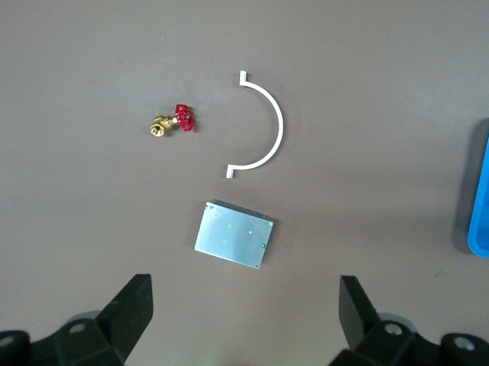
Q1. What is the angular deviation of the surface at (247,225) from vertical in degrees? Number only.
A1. 90

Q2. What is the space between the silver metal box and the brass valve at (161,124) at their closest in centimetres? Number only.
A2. 15.0

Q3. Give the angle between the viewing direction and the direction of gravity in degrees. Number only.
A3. 12

